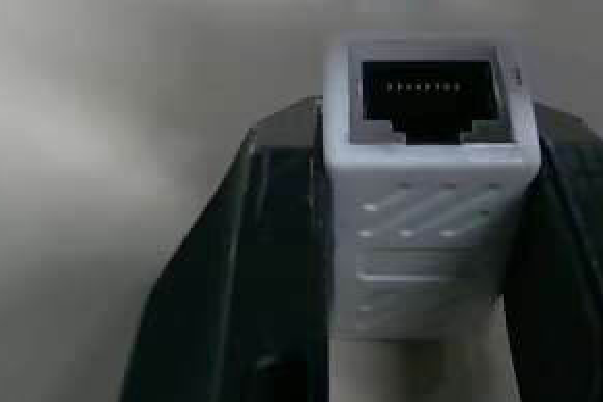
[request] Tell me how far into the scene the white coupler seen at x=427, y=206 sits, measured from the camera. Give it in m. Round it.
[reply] 0.08
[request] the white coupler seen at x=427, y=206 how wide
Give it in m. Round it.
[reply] 0.02
